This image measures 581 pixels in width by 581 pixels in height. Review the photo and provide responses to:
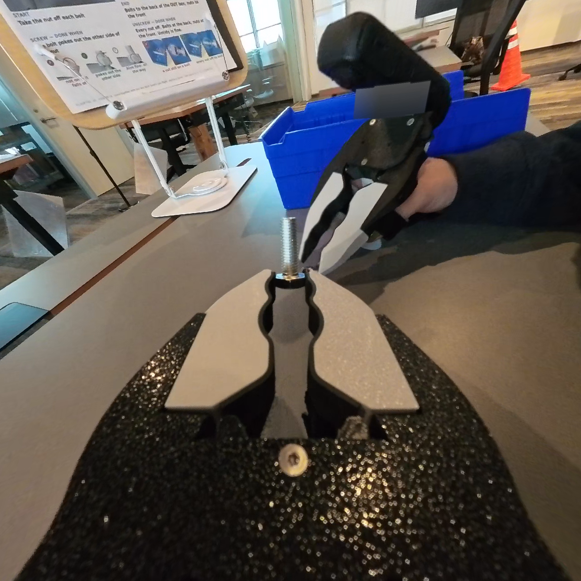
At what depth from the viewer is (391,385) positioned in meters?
0.069

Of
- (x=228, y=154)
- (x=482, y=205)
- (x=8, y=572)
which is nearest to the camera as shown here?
(x=8, y=572)

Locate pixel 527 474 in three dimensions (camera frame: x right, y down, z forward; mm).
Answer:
(117, 91, 120)

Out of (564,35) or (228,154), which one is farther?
(564,35)

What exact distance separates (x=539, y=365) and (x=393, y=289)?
10.6 cm

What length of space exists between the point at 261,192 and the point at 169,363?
436 millimetres

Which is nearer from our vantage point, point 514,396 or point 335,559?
point 335,559

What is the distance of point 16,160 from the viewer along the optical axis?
43.54 inches

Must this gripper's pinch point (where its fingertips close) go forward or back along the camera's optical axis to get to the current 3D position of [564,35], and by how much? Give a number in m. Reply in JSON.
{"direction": "forward", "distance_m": 3.644}

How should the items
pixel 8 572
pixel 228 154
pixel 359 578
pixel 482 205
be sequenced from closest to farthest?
pixel 359 578 < pixel 8 572 < pixel 482 205 < pixel 228 154

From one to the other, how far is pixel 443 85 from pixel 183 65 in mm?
417

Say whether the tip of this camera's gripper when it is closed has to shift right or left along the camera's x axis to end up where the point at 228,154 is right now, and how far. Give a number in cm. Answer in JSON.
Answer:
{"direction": "left", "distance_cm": 18.3}

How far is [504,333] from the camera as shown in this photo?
0.174 m

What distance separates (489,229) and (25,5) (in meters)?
0.607

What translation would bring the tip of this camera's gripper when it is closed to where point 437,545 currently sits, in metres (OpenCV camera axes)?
(0.024, 0.051, -0.104)

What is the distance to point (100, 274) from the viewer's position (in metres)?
0.351

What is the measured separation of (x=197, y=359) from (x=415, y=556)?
6.5cm

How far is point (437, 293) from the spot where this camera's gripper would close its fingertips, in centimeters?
14.3

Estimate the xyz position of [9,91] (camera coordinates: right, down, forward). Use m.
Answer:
(-2.971, -2.103, 2.580)

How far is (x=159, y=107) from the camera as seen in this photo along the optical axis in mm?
388

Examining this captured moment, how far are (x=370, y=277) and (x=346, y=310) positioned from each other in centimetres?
15.5

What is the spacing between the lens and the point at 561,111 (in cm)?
236.5

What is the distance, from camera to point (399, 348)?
0.081 meters

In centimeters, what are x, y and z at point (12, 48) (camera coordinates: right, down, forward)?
(-34.0, -29.6, 29.8)

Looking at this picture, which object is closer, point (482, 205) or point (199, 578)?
point (199, 578)

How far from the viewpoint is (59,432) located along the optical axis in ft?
0.607

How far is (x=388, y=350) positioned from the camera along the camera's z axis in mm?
80
